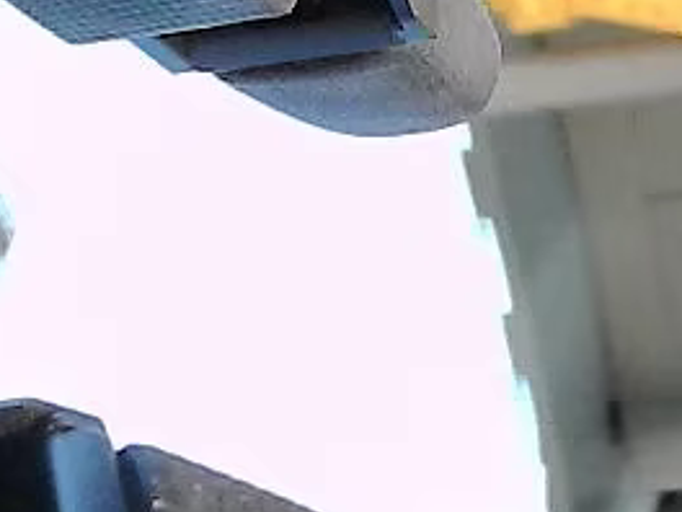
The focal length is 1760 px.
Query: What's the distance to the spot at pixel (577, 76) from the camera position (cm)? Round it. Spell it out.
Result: One hundred seventy-three centimetres
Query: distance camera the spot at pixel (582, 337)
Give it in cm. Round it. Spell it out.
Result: Two hundred forty-nine centimetres
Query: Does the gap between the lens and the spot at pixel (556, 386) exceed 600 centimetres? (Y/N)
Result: N
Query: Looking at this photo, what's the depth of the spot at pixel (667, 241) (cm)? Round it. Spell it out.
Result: Two hundred forty-nine centimetres
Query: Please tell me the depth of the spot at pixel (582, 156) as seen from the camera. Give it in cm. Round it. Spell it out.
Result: Two hundred fifty centimetres
